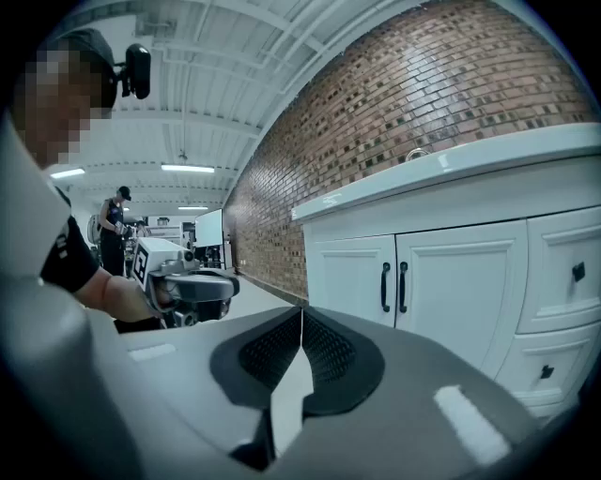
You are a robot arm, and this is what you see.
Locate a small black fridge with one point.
small black fridge not visible
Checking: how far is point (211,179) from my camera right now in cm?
357.6cm
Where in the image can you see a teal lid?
no teal lid in view
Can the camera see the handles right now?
yes
